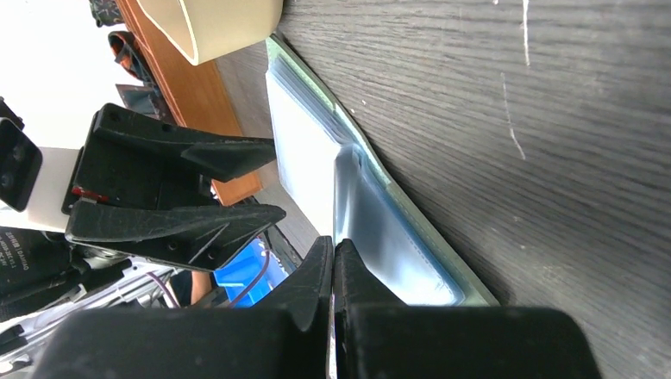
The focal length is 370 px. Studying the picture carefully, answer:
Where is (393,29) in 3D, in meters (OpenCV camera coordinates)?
(0.017, -0.045, 0.107)

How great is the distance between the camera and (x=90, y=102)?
0.716 meters

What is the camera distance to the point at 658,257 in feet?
0.223

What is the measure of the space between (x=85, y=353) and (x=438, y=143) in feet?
0.327

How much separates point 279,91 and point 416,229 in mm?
92

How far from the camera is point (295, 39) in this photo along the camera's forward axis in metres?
0.169

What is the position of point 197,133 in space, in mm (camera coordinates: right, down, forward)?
(-95, -38, 260)

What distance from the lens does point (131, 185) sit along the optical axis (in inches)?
10.02

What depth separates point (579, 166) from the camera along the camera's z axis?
0.245 ft

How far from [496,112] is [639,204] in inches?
1.35

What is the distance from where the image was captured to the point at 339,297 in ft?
0.281

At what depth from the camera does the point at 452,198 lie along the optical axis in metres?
0.118

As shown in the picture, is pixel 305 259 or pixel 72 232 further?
pixel 72 232

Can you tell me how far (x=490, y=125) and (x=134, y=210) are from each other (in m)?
0.208

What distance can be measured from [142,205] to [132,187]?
14mm

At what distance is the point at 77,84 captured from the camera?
69.5cm

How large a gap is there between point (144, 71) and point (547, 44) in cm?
52.0

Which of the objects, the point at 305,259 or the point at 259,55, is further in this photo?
the point at 259,55

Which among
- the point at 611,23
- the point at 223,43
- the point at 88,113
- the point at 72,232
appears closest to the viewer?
the point at 611,23

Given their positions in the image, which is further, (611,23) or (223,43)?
(223,43)

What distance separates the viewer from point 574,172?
0.076 meters

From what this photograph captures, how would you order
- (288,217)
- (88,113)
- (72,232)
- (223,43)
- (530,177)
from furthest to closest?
1. (88,113)
2. (288,217)
3. (72,232)
4. (223,43)
5. (530,177)

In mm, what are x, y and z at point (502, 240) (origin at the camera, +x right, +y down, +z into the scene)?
(48, 15, 105)
